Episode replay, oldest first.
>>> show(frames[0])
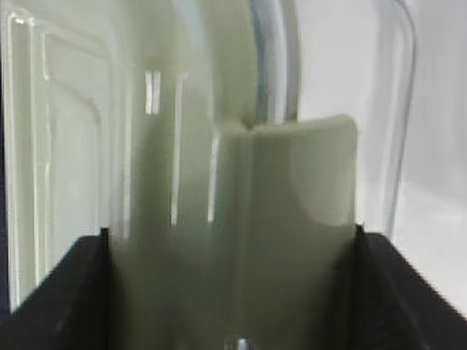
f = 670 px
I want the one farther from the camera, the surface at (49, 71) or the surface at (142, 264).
the surface at (49, 71)
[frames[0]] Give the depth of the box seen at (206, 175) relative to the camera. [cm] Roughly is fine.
9 cm
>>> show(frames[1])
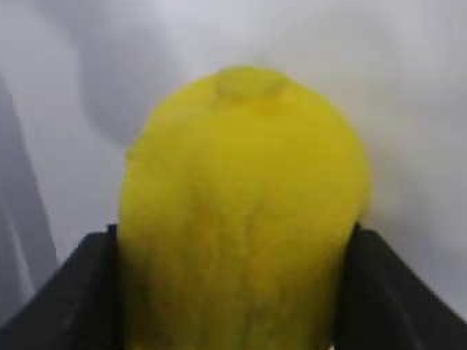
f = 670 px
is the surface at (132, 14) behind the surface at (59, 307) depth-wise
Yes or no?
yes
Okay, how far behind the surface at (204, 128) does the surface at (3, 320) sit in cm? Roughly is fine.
11 cm
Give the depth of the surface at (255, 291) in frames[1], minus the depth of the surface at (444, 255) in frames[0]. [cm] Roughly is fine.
-12 cm
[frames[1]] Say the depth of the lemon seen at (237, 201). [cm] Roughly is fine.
10 cm
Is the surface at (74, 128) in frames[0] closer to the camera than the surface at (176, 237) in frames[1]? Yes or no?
no
